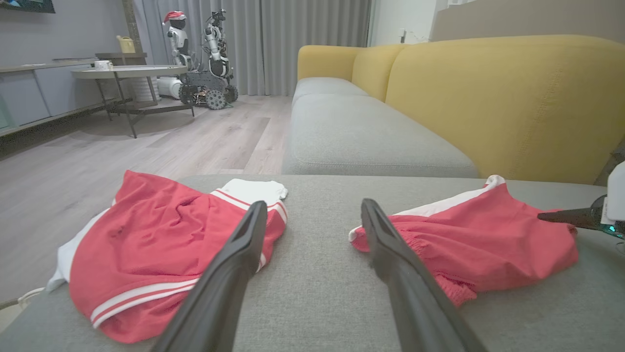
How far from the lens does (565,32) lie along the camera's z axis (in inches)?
29.36

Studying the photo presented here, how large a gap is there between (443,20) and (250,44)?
2589mm

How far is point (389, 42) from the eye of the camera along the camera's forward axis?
7.780ft

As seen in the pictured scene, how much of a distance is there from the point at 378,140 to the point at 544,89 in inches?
16.04

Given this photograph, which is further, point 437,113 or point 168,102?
point 168,102

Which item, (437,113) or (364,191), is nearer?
(364,191)

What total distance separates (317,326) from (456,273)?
0.131 m

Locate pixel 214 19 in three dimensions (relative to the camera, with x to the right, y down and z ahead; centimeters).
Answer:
(-99.7, -171.3, 238.8)

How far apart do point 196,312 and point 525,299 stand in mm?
314

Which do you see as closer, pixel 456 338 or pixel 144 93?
pixel 456 338

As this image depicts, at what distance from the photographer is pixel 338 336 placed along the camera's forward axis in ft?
0.674

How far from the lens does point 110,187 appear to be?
111.9cm

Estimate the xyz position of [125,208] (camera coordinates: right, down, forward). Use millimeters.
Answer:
(-234, 26, 294)

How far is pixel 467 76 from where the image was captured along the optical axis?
2.589 ft

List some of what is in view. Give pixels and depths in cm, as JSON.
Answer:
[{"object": "garment", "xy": [478, 239], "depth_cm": 23.1}, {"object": "round table", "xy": [127, 73], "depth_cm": 157.6}]

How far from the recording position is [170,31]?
9.269 ft

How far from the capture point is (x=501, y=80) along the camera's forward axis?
25.59 inches

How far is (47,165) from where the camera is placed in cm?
129.8
